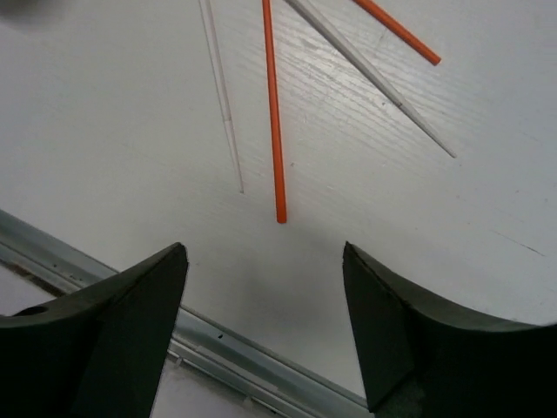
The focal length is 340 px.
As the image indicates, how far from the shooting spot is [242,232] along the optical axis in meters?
0.248

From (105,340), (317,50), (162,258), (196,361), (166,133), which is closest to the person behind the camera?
(105,340)

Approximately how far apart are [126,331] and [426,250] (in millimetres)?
203

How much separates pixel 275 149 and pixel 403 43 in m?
0.105

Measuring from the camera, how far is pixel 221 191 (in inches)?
9.64

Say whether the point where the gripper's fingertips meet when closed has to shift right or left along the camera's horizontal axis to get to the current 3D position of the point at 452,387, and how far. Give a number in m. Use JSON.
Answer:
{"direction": "right", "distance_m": 0.038}

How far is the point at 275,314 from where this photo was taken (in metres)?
0.256

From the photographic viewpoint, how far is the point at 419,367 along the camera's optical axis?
0.072 meters

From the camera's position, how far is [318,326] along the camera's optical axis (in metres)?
0.254

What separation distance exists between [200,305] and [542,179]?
0.253m

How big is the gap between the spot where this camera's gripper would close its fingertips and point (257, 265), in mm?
104

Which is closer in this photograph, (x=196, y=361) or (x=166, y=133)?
(x=166, y=133)

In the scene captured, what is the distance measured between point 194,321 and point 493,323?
0.777ft

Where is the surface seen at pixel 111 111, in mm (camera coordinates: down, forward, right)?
(-74, 244, -121)

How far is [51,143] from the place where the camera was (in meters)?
0.254

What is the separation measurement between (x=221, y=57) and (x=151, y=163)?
3.52 inches

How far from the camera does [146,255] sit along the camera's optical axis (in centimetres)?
26.1

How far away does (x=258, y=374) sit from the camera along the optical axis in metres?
0.271

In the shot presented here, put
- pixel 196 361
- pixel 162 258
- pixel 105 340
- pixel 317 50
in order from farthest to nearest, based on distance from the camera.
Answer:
pixel 196 361 > pixel 317 50 > pixel 162 258 > pixel 105 340

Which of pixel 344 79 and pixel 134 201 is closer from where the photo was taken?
pixel 344 79

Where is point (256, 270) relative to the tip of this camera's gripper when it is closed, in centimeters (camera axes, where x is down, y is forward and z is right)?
(2.5, 10.3, -1.0)

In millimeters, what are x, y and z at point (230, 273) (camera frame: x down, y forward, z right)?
(45, 255, -36)

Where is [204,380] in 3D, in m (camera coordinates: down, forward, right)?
(0.134, 0.274, -0.061)

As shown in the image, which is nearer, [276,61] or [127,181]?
[276,61]

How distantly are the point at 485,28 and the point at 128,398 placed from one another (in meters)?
0.262

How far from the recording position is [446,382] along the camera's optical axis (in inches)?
2.47

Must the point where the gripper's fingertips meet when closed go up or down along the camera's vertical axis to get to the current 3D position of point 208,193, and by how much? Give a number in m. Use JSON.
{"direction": "up", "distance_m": 0.031}
